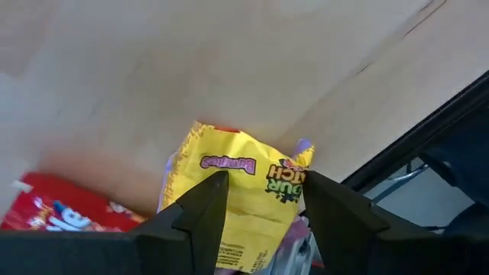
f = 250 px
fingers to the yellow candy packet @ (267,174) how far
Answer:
8 mm
